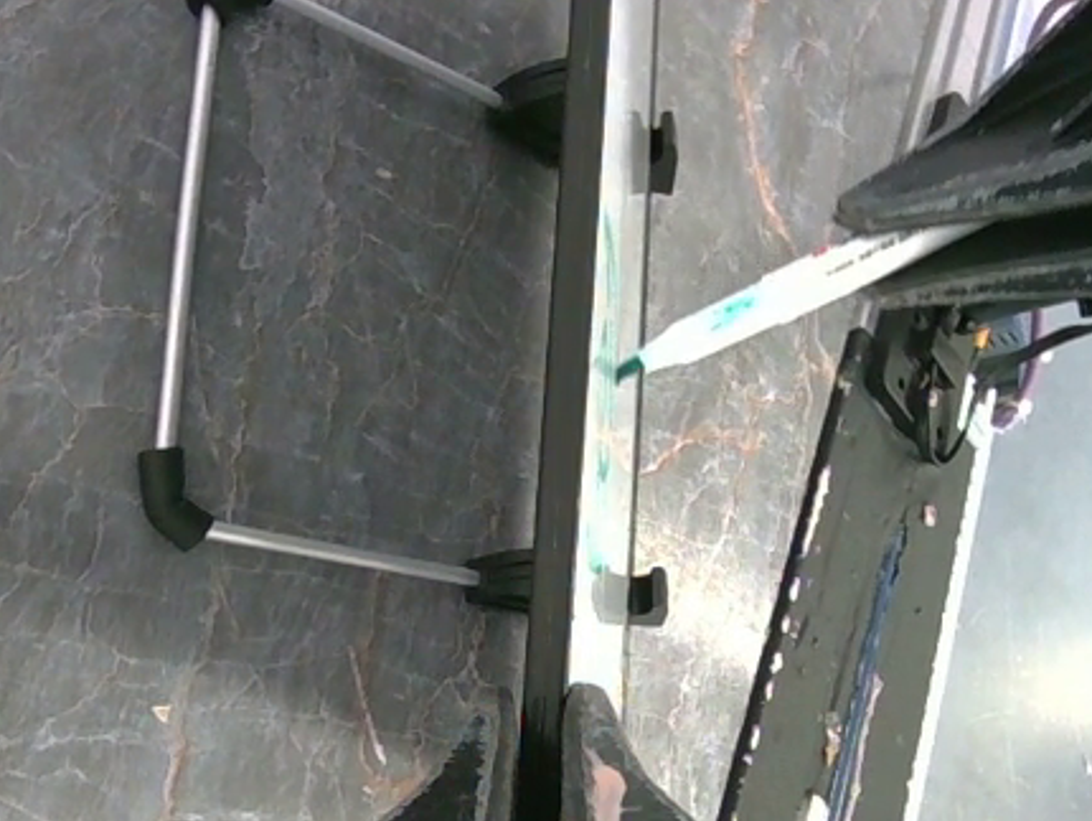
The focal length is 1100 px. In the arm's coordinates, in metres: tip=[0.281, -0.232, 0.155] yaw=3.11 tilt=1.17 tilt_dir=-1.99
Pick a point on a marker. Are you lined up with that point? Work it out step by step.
Marker: pixel (862, 260)
Spot straight below the gripper: (131, 721)
Offset right in the picture ≈ 0.081 m
Offset up in the picture ≈ 0.087 m
Picture right, in the arm's axes = (cos(yaw), sin(yaw)) = (cos(3.11), sin(3.11)) = (-1.000, 0.032)
Picture up, in the arm's axes = (-sin(yaw), cos(yaw)) = (-0.032, -1.000)
Move = offset right × picture right + offset up × picture up = 0.081 × (-1.000, 0.032) + 0.087 × (-0.032, -1.000) = (-0.084, -0.084) m
New position = tip + move = (0.281, -0.232) + (-0.084, -0.084) = (0.197, -0.316) m
Distance to move = √((-0.084)² + (-0.084)²) = 0.119 m
Lined up (within 0.02 m)? 0.119 ≥ 0.02, so no
